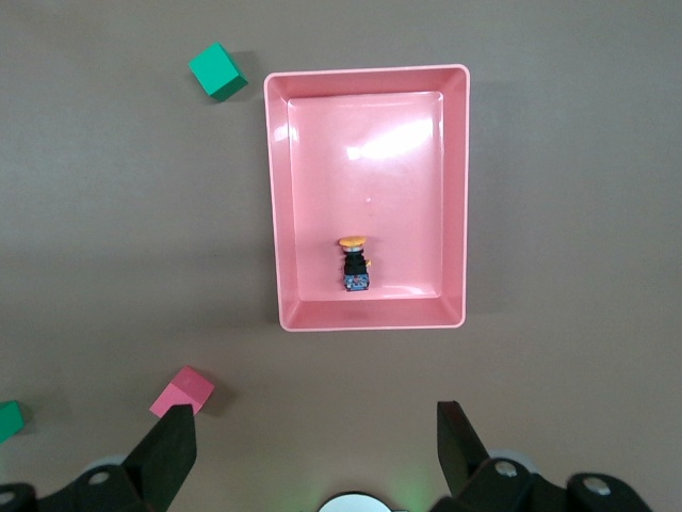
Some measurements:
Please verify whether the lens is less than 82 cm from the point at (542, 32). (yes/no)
Yes.
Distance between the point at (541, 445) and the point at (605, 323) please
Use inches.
8.9 in.
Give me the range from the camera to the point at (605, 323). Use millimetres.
626 mm.
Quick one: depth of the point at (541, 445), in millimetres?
673 mm.
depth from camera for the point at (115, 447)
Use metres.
0.709 m.
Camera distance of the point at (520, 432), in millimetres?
670 mm.
